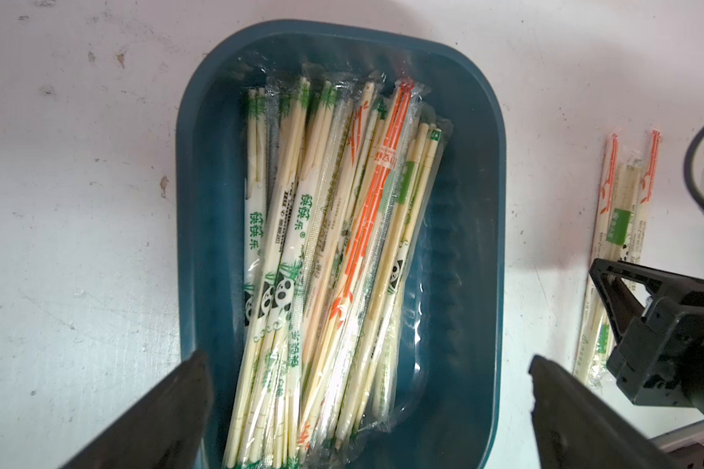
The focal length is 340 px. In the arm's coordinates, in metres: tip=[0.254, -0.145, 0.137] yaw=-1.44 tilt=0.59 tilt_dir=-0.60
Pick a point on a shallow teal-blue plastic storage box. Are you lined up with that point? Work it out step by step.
Shallow teal-blue plastic storage box: at (429, 457)
Where the gripper would land: (288, 277)
Offset right in the image: about 0.085 m
Offset up in the image: about -0.115 m
Image right, in the arm's axes = (cos(yaw), sin(yaw)) = (cos(-1.44), sin(-1.44)) = (0.130, -0.991)
Image up, in the arm's axes = (-sin(yaw), cos(yaw)) = (0.991, 0.130)
Move = offset right * image right + offset up * image up = 0.085 * (0.130, -0.991) + (-0.115) * (0.991, 0.130) = (-0.103, -0.099) m
Target = tip + move = (0.254, -0.145) + (-0.103, -0.099) = (0.151, -0.244) m
Distance to move = sqrt((-0.103)^2 + (-0.099)^2) = 0.143 m
Lined up (within 0.02 m)? 0.143 >= 0.02, so no
